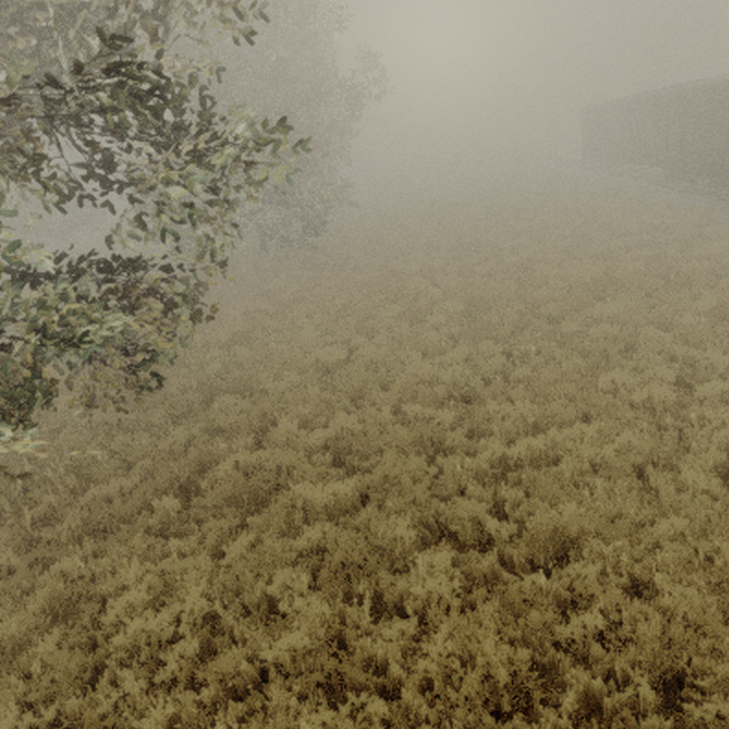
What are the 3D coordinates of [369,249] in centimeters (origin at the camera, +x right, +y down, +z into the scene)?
(23, -549, 2712)

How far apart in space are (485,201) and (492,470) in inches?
1177

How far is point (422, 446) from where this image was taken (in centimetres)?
964

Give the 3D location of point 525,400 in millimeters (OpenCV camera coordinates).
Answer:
(2638, 533, 9722)

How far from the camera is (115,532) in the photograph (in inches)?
360

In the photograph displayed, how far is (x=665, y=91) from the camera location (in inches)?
1012

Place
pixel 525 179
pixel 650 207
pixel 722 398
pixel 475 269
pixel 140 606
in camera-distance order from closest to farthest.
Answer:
pixel 140 606 → pixel 722 398 → pixel 475 269 → pixel 650 207 → pixel 525 179

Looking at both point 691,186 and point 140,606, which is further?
point 691,186

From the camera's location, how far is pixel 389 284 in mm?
18429

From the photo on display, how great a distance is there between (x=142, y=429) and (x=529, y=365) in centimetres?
786

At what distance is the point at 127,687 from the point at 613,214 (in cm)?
2625

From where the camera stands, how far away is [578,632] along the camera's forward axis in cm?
610

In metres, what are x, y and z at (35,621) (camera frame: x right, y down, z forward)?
(-3.81, 2.92, 7.40)

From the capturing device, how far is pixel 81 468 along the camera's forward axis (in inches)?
398

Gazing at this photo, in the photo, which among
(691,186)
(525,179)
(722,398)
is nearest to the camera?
(722,398)

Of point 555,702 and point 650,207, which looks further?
point 650,207

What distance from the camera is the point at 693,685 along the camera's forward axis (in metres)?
5.49

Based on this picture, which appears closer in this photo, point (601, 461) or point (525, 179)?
point (601, 461)

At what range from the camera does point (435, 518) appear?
8230mm

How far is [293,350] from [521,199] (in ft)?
86.1

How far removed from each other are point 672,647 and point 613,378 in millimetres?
5482

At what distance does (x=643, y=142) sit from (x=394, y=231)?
14.0 meters

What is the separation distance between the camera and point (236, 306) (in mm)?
19695
